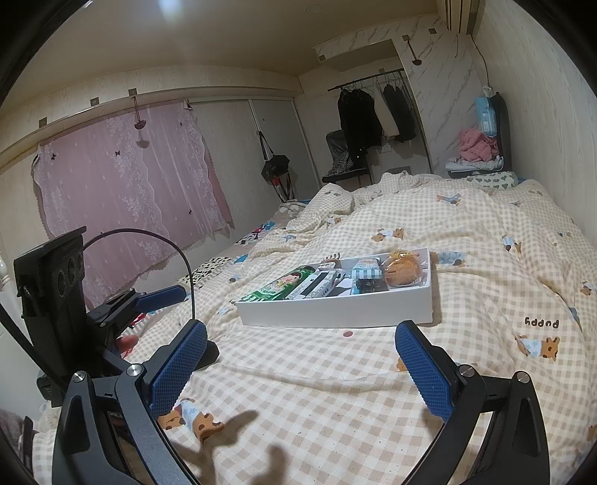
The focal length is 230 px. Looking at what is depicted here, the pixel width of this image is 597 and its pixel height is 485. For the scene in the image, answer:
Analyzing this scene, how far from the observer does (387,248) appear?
476 mm

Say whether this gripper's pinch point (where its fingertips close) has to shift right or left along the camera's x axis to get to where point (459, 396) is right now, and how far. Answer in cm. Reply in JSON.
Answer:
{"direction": "right", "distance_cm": 4.8}

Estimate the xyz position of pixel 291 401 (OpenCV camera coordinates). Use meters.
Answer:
(-0.007, 0.112, 0.151)

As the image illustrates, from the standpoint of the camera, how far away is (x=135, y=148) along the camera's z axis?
1.166 metres

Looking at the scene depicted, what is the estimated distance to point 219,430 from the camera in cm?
13.1

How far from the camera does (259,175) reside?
7.055ft

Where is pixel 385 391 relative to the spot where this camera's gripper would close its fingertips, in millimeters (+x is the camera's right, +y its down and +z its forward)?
(60, 62, 9)

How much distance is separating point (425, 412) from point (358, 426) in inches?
1.78

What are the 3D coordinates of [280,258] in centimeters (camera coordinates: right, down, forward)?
(-6.0, 0.9, 69.0)

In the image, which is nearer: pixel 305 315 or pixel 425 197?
pixel 305 315

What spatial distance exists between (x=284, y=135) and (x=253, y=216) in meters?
1.110

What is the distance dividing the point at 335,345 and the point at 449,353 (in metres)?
0.114

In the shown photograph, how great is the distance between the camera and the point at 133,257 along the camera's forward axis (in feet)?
4.024

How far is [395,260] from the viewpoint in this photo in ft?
1.091

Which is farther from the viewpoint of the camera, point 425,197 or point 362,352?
point 425,197

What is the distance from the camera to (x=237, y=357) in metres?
0.226

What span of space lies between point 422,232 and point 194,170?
1.687 meters

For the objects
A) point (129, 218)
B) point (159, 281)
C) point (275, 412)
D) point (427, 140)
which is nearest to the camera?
point (275, 412)

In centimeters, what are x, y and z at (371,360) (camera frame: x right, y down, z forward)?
(6.3, 9.4, 18.3)

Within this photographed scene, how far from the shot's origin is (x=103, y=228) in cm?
105.1

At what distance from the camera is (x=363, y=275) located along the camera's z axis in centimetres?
30.5

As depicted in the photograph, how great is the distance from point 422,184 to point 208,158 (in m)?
1.594

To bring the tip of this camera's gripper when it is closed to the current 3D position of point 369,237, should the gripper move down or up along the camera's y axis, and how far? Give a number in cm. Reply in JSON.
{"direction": "up", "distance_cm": 7.8}

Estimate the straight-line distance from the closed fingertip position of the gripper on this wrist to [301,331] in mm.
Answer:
148

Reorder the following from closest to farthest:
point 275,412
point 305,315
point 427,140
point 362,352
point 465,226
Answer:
point 275,412 < point 362,352 < point 305,315 < point 465,226 < point 427,140

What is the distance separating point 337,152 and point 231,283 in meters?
2.395

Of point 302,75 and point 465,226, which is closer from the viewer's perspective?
point 465,226
